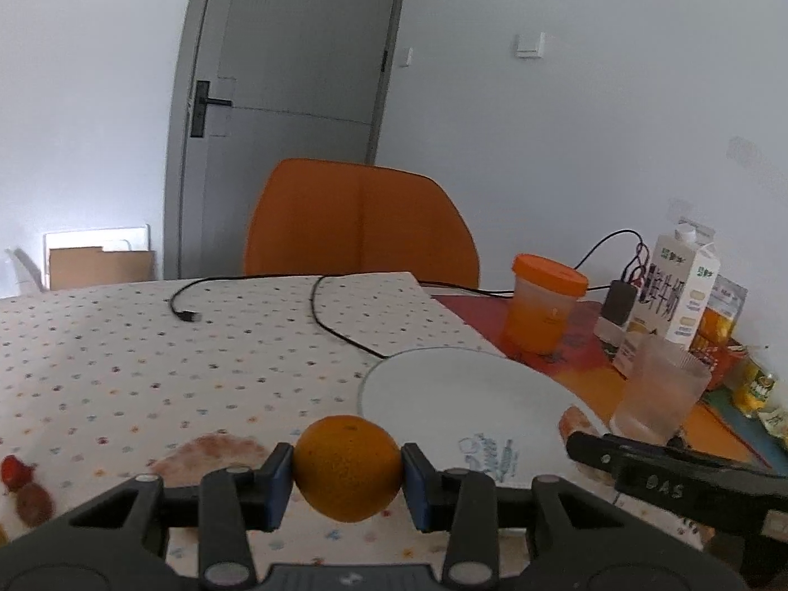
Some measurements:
**Question:** checking depth order, the round white ceramic plate or the large orange at [348, 468] nearer the camera? Tell me briefly.
**Answer:** Looks like the large orange.

**Question:** Work out how far the large orange at [348, 468] is from the round white ceramic plate at [475, 410]. Answer in cm. Tell me briefly.
**Answer:** I'd say 23.5 centimetres.

**Question:** Can you estimate how wide the large orange at [348, 468] actually is in cm? Tell me briefly.
**Answer:** Probably around 3.8 centimetres.

